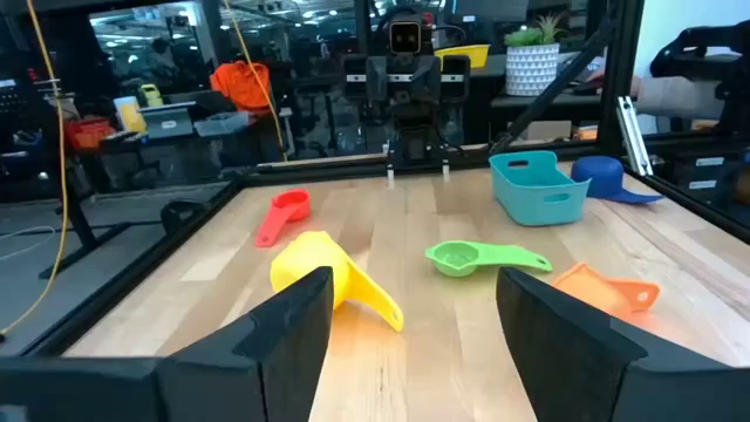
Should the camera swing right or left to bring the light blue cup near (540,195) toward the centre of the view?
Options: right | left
right
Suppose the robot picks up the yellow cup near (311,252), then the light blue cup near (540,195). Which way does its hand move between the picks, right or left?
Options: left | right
right
